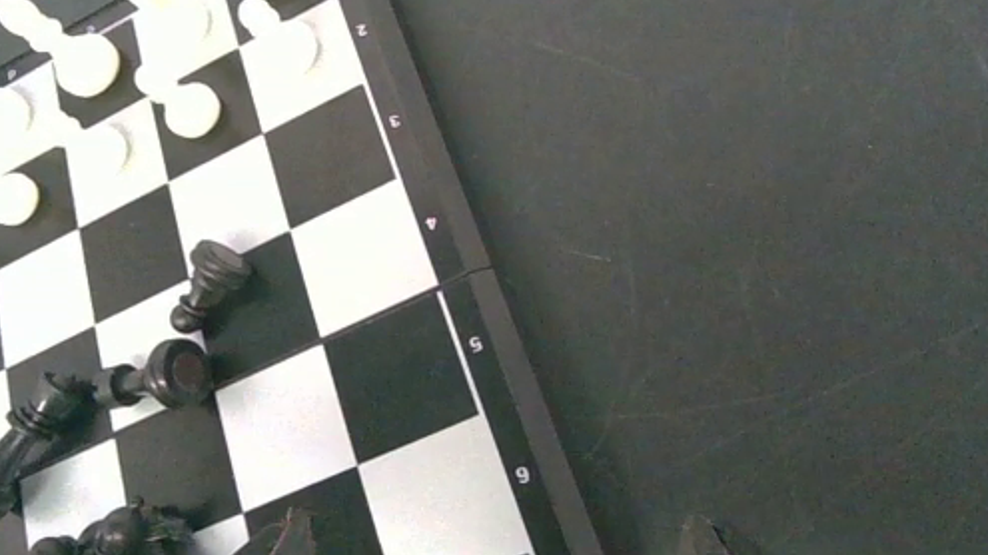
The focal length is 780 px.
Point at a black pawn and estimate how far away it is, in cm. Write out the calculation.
Position in the image: (224, 270)
Opposite edges: (170, 316), (232, 251)
Apparent size = sqrt((232 - 170)**2 + (316 - 251)**2) = 90 px
Actual size ~ 2.3 cm
Depth = focal length * actual size / apparent size = 780 * 2.3 / 90 = 19.9 cm
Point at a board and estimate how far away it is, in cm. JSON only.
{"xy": [374, 406], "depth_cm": 18.4}
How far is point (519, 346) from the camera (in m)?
0.179
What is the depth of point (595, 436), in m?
0.183
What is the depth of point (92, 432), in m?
0.205
